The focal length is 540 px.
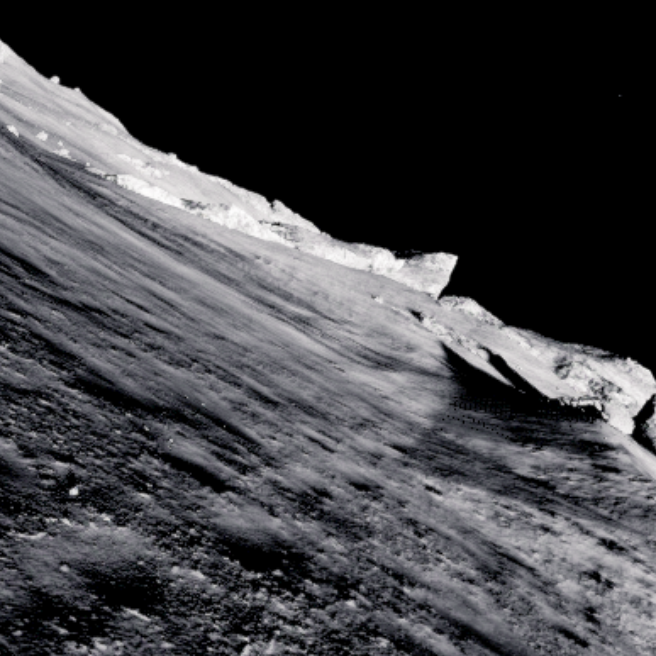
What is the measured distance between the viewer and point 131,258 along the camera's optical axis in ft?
45.8

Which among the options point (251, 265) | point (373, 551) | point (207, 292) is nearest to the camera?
point (373, 551)

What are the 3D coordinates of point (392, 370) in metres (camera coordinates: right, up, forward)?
(2.61, -1.58, 22.28)

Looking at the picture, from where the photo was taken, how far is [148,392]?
600cm

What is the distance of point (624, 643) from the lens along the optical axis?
9.03 m

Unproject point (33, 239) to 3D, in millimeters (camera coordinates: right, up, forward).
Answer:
(-5262, 1610, 9569)

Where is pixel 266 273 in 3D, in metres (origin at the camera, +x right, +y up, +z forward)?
(-3.32, 3.09, 29.55)

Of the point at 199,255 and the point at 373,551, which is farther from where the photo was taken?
the point at 199,255

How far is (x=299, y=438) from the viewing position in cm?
835

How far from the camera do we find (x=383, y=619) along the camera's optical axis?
4.49 metres

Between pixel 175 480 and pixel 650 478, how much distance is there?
66.4 ft

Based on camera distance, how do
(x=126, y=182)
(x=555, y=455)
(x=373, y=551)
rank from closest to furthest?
(x=373, y=551) → (x=555, y=455) → (x=126, y=182)

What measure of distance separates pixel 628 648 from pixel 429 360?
22201 millimetres

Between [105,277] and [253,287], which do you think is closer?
[105,277]

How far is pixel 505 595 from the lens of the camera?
7532 millimetres

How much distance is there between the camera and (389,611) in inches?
186

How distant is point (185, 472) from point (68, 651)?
2.43m

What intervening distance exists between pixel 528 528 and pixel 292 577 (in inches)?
332

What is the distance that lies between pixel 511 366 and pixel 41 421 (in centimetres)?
3993

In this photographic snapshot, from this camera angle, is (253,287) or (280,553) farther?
(253,287)

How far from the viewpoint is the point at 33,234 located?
9943mm

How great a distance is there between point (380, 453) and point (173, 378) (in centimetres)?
499

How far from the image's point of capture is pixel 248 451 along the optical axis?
6.39 m
